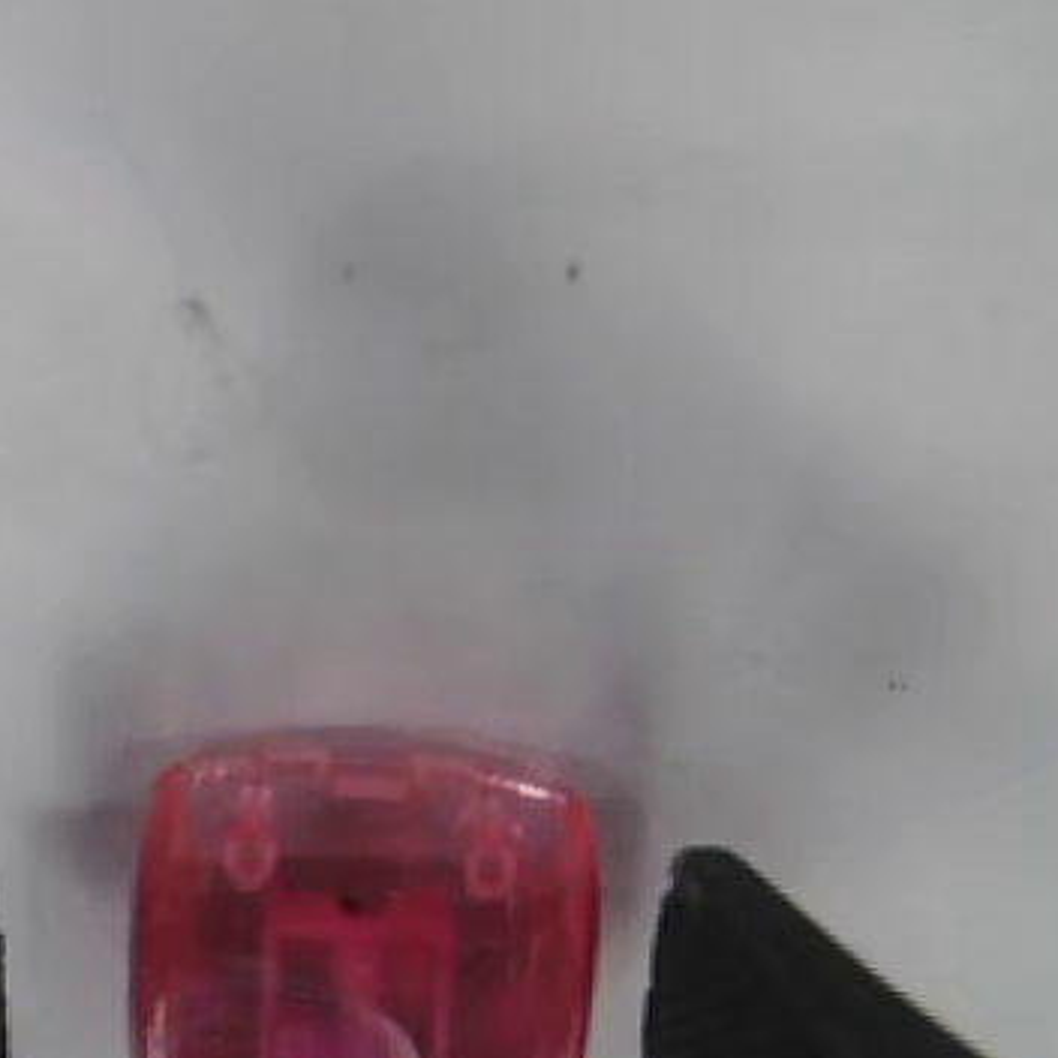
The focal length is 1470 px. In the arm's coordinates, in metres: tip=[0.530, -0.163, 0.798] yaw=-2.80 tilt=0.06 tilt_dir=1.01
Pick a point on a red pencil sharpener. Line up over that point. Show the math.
Red pencil sharpener: at (368, 981)
Going straight down, the gripper lands at: (315, 898)
Offset right in the picture ≈ 0.005 m
Offset up in the picture ≈ -0.002 m
Picture right, in the arm's axes = (cos(yaw), sin(yaw)) = (cos(-2.80), sin(-2.80)) = (-0.942, -0.335)
Picture up, in the arm's axes = (-sin(yaw), cos(yaw)) = (0.335, -0.942)
Move = offset right · picture right + offset up · picture up = 0.005 · (-0.942, -0.335) + (-0.002) · (0.335, -0.942) = (-0.005, 0.000) m
Target = tip + move = (0.530, -0.163) + (-0.005, 0.000) = (0.525, -0.163) m
Distance to move = √((-0.005)² + 0.000²) = 0.005 m
Lined up to begin with (within 0.02 m)? 0.005 < 0.02, so yes
